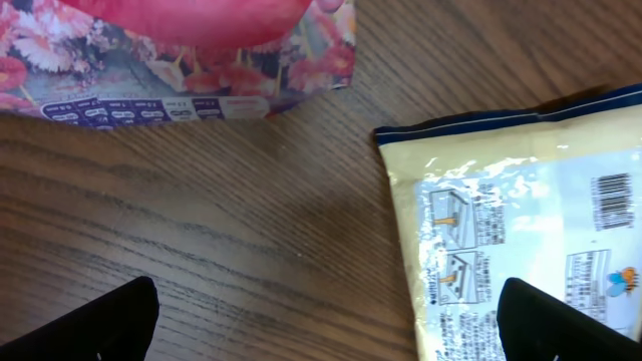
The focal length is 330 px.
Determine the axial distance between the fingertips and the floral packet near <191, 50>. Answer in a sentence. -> Depth-wise, along the approach, the floral packet near <191, 50> lies in front of the fingers by 3.7 centimeters.
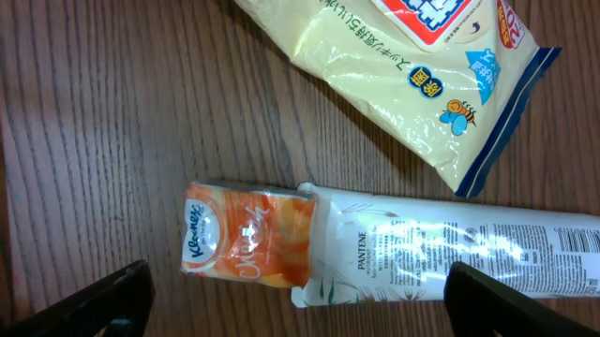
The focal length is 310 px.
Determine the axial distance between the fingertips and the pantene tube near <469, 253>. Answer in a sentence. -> Depth-wise, along the approach, the pantene tube near <469, 253> lies in front of the fingers by 6.2 centimeters.
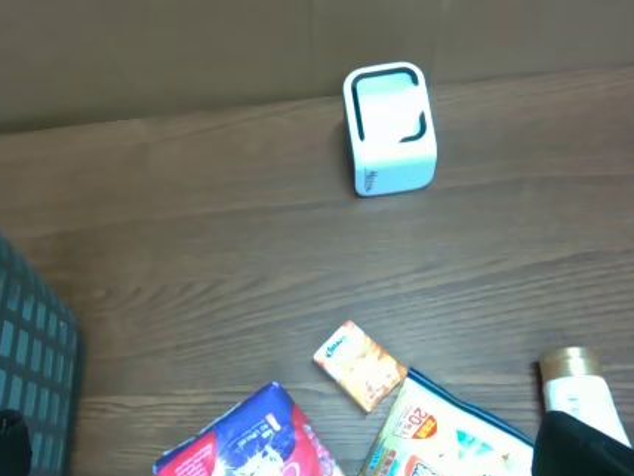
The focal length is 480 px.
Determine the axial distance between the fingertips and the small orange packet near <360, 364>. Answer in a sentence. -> Depth-wise, along the approach, the small orange packet near <360, 364> lies in front of the fingers by 30.0 centimeters.
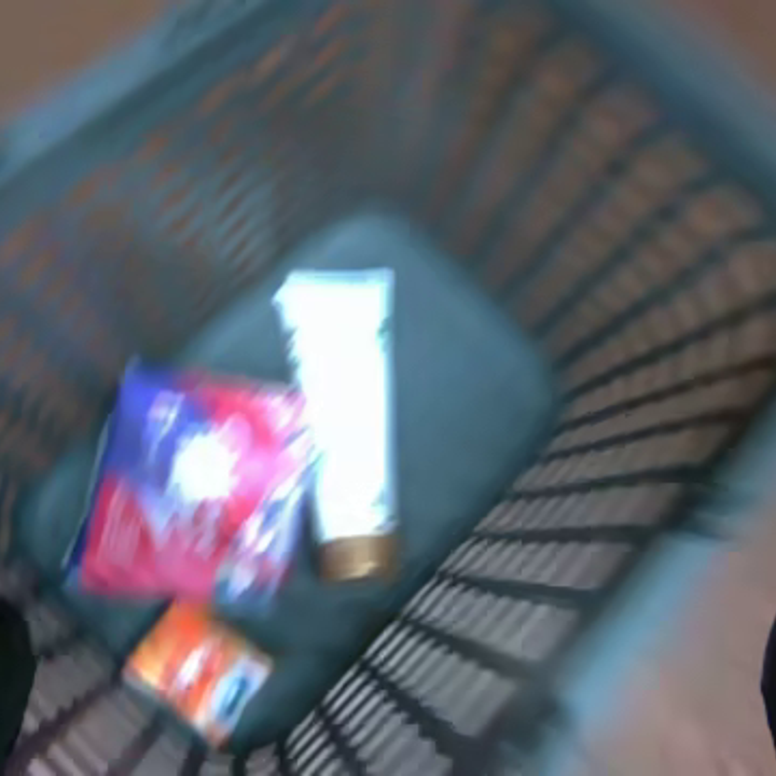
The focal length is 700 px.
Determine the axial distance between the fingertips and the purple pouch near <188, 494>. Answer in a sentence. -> Depth-wise, along the approach, the purple pouch near <188, 494> lies in front of the fingers by 27.0 centimeters.
